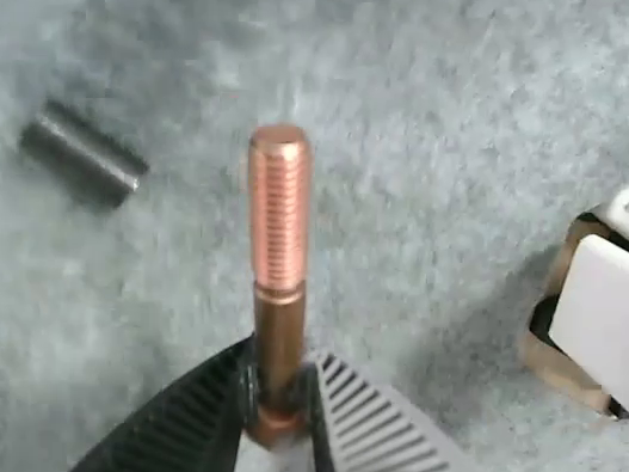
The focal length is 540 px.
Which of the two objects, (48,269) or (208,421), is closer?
(208,421)

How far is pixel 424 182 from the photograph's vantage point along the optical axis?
19.0 centimetres

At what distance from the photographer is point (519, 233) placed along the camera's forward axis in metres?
0.202

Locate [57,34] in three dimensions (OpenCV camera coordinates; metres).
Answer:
(-0.075, -0.059, 0.158)

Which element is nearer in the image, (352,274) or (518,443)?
(352,274)

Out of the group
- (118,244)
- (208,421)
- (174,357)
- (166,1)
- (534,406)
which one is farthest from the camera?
(534,406)

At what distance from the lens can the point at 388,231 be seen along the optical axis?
19.5 cm

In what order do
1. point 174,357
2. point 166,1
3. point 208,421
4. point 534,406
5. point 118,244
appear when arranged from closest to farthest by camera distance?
1. point 208,421
2. point 166,1
3. point 118,244
4. point 174,357
5. point 534,406

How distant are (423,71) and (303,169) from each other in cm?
9.9

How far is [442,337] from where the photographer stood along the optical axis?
0.217 metres

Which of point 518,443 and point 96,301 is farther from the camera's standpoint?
point 518,443

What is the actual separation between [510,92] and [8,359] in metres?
0.201

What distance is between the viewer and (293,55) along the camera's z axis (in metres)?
0.168

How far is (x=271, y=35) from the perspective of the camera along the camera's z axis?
16.5 cm

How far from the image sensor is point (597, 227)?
191 millimetres

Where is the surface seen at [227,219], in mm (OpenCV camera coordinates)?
(-30, -6, 186)

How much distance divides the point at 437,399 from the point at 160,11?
0.593 feet

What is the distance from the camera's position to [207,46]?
0.164 metres

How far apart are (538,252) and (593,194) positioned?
0.028 m

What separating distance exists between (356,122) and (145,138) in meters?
0.069

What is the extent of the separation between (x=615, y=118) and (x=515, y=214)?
4.5 cm

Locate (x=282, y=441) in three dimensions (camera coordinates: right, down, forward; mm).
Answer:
(-7, 46, 120)

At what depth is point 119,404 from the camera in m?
0.210
